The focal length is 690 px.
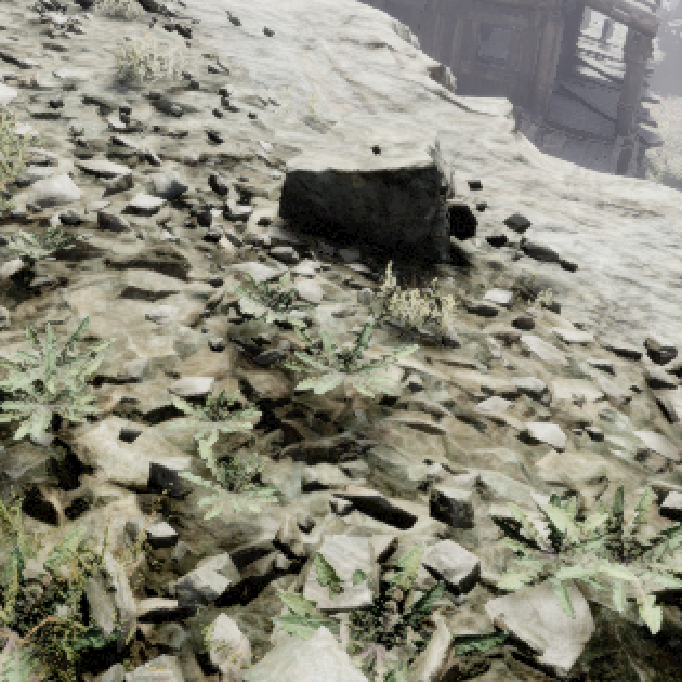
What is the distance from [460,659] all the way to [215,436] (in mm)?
712

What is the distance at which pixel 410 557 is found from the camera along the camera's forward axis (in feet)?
4.86

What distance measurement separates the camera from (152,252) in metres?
2.37

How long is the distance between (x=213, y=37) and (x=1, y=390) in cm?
414

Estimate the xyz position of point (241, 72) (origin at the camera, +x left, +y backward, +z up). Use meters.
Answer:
(0.65, -4.40, 1.76)

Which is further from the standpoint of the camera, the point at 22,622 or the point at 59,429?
the point at 59,429

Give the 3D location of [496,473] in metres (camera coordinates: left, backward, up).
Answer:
(-0.42, -1.86, -0.34)

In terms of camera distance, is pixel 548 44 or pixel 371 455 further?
pixel 548 44

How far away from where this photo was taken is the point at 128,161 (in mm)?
2898

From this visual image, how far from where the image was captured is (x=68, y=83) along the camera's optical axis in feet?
11.4

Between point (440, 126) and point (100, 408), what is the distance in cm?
316

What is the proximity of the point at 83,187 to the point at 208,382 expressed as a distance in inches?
48.0

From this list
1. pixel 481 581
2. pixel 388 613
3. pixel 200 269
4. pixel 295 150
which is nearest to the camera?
pixel 388 613

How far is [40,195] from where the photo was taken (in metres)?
2.53

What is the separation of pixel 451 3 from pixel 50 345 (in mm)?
15715

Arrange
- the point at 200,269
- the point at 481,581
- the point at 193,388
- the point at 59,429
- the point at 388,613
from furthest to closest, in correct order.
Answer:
the point at 200,269 → the point at 193,388 → the point at 59,429 → the point at 481,581 → the point at 388,613

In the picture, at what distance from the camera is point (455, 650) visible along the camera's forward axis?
1351 millimetres

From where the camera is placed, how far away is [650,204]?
11.5ft

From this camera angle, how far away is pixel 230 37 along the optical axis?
203 inches

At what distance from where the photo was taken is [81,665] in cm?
127

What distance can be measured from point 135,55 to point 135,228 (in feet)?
6.07

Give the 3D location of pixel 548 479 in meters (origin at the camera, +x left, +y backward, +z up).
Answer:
(-0.56, -1.89, -0.37)

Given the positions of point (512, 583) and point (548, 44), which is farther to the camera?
point (548, 44)
